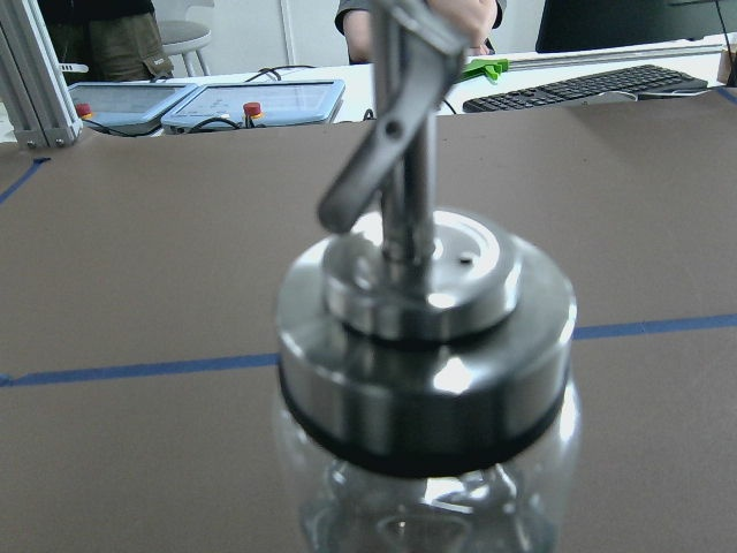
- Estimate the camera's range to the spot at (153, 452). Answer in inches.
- 10.5in
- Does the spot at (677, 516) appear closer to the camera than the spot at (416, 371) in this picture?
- Nope
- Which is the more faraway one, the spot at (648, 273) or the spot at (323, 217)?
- The spot at (648, 273)
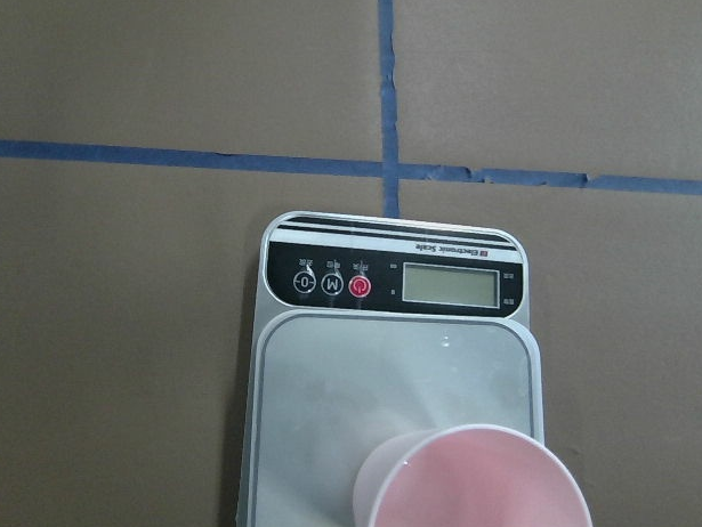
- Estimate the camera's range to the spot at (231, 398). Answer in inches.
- 10.9in
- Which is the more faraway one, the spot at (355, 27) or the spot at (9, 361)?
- The spot at (355, 27)
